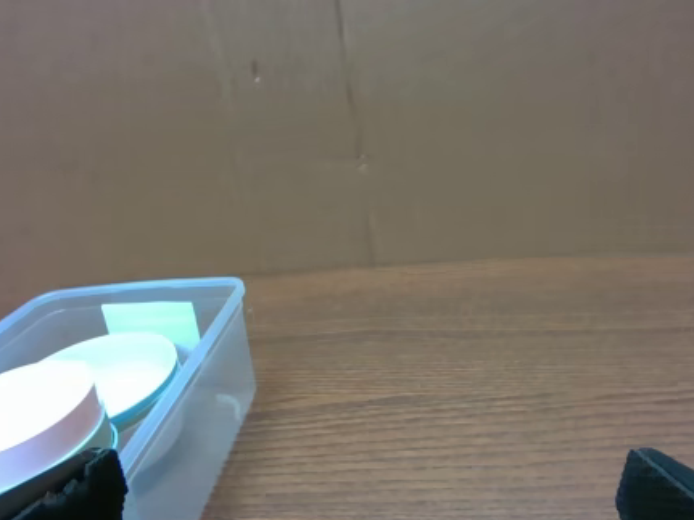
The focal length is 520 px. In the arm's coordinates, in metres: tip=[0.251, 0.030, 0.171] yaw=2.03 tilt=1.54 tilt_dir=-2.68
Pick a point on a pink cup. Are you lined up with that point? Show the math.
Pink cup: pixel (2, 432)
Where the gripper would land, going straight down: below the picture
Offset right in the picture ≈ -0.168 m
Offset up in the picture ≈ 0.103 m
Picture right, in the arm's axes = (cos(yaw), sin(yaw)) = (cos(2.03), sin(2.03)) = (-0.443, 0.896)
Picture up, in the arm's axes = (-sin(yaw), cos(yaw)) = (-0.896, -0.443)
Move = offset right × picture right + offset up × picture up = -0.168 × (-0.443, 0.896) + 0.103 × (-0.896, -0.443) = (-0.018, -0.196) m
Goal = tip + move = (0.251, 0.030) + (-0.018, -0.196) = (0.233, -0.166) m
Distance to move = √((-0.018)² + (-0.196)²) = 0.197 m
Lined up (within 0.02 m)? 0.197 ≥ 0.02, so no
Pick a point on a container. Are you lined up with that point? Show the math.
Container: pixel (173, 456)
Where the gripper would land, going straight down: below the picture
Offset right in the picture ≈ -0.123 m
Offset up in the picture ≈ 0.146 m
Picture right, in the arm's axes = (cos(yaw), sin(yaw)) = (cos(2.03), sin(2.03)) = (-0.443, 0.896)
Picture up, in the arm's axes = (-sin(yaw), cos(yaw)) = (-0.896, -0.443)
Move = offset right × picture right + offset up × picture up = -0.123 × (-0.443, 0.896) + 0.146 × (-0.896, -0.443) = (-0.076, -0.175) m
Goal = tip + move = (0.251, 0.030) + (-0.076, -0.175) = (0.175, -0.145) m
Distance to move = √((-0.076)² + (-0.175)²) = 0.191 m
Lined up (within 0.02 m)? 0.191 ≥ 0.02, so no
